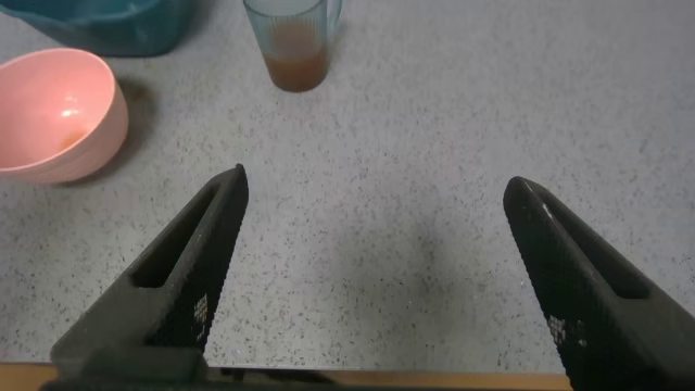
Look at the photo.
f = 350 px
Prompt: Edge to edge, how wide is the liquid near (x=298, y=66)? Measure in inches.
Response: roughly 2.9 inches

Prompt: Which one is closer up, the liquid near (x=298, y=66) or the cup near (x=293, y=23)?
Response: the cup

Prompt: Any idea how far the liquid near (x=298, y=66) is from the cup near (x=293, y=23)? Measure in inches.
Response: roughly 2.2 inches

